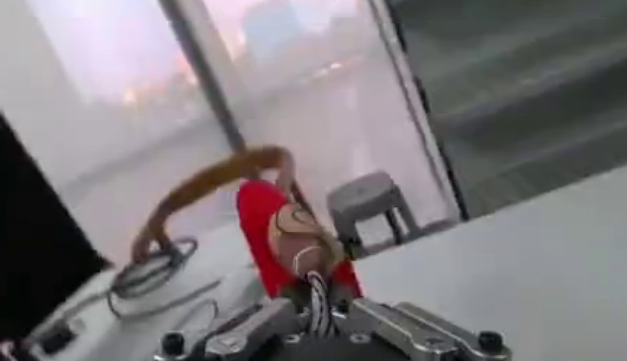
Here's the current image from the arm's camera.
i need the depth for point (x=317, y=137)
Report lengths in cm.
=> About 195.2 cm.
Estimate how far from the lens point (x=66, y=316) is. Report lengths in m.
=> Point (x=66, y=316) sits about 0.971 m away.
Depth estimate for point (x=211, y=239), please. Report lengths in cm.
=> Looks like 101.9 cm.
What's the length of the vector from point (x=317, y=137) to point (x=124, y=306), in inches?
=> That's roughly 47.2 in.
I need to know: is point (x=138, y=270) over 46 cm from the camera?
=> yes
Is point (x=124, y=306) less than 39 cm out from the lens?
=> no
